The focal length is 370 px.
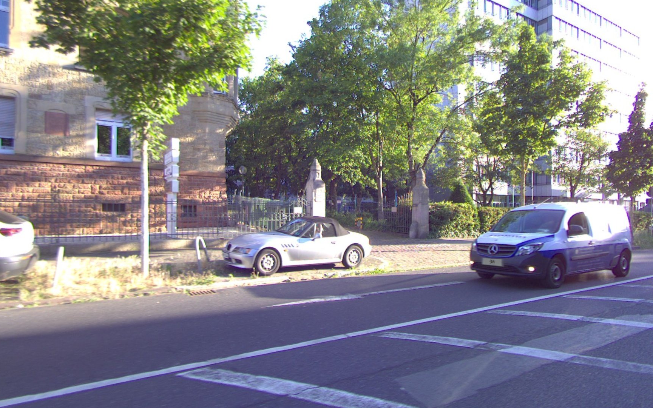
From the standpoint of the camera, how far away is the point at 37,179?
1307 centimetres

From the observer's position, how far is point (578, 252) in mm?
8366

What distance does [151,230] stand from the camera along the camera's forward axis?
14.2 meters

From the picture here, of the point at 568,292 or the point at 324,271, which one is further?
the point at 324,271

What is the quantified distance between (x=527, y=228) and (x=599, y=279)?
1687mm

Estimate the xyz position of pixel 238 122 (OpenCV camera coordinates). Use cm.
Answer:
(-811, -714, 3401)

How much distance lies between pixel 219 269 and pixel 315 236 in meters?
2.41

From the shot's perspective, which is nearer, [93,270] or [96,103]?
[93,270]

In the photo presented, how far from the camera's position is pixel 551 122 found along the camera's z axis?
15.0 m

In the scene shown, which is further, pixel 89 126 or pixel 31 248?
pixel 89 126

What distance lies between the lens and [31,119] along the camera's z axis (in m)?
13.0

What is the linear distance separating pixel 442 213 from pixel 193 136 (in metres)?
12.8

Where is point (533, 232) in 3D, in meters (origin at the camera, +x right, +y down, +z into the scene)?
(4.51, 0.60, 8.24)

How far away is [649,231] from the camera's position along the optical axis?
842 inches

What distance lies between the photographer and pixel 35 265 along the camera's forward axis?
7392mm

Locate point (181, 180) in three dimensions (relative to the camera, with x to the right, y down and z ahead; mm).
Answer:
(-6977, -1074, 17711)

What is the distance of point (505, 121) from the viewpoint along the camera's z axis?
591 inches

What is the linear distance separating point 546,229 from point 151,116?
344 inches

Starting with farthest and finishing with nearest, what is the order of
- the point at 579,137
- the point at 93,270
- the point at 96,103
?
the point at 579,137 > the point at 96,103 > the point at 93,270

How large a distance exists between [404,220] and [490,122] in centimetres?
603

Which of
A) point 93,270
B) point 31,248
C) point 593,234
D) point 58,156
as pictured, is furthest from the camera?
point 58,156

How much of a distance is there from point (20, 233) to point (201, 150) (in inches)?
472

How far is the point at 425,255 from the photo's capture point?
1218 cm
